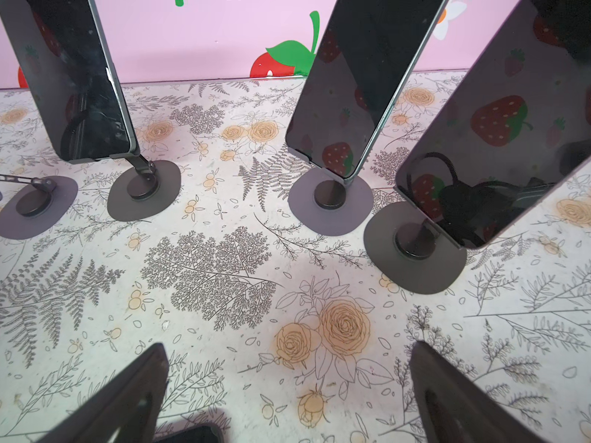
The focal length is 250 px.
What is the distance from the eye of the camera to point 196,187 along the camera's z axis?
0.278 metres

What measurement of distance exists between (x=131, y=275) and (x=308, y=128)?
20.2 cm

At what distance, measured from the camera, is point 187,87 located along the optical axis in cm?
38.7

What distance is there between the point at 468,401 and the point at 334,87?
18.1cm

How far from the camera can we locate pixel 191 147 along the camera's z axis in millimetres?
313

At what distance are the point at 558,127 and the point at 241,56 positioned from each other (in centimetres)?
40.9

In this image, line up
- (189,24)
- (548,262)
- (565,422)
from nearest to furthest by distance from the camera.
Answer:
(565,422)
(548,262)
(189,24)

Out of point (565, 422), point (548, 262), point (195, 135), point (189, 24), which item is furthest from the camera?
point (189, 24)

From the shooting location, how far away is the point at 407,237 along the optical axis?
22.7 cm

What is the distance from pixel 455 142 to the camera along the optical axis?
0.510 ft

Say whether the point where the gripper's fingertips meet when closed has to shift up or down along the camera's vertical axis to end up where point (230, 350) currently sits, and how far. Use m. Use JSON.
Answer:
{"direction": "down", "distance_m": 0.045}

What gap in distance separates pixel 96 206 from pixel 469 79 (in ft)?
1.165

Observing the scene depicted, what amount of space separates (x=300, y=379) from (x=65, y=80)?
0.291m

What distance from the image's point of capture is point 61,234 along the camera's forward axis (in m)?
0.256

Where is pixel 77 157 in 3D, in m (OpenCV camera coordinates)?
(-0.198, -0.054, 0.218)

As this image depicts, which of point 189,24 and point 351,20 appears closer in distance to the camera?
point 351,20

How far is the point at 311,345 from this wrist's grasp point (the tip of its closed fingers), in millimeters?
105

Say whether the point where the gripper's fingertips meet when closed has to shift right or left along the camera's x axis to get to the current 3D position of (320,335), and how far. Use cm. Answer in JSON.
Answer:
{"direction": "right", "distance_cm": 2.3}

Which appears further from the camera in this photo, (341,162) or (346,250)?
(346,250)

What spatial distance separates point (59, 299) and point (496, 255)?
1.275ft

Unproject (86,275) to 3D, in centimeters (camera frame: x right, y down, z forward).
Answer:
(-19.7, 4.8, 23.0)

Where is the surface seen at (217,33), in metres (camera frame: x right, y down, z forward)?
(-0.121, -0.272, 0.375)

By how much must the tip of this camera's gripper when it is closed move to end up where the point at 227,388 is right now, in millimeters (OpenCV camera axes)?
(-45, 64, 84)

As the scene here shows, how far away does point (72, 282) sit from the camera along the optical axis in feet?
0.748

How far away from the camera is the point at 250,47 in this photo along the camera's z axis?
0.387 metres

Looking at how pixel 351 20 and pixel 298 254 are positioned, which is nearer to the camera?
pixel 351 20

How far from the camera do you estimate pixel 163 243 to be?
0.244 meters
